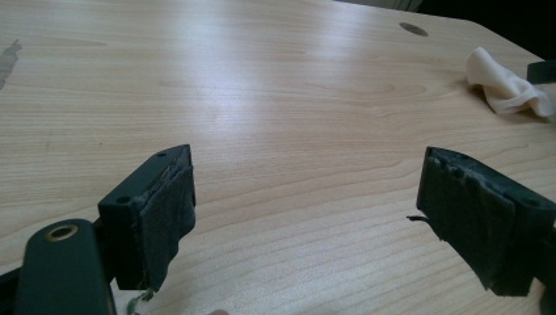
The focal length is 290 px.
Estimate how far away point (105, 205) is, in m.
0.06
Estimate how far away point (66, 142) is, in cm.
14.4
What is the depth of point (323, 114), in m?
0.22
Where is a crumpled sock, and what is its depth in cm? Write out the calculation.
Position in the image: (506, 84)
Edges: (467, 64), (542, 117)
Apparent size = √((542 − 467)² + (117 − 64)²) = 92 px
Real size ≈ 10.0 cm
Distance from the camera = focal length × real size ÷ apparent size = 290 × 10.0 ÷ 92 = 31.5 cm
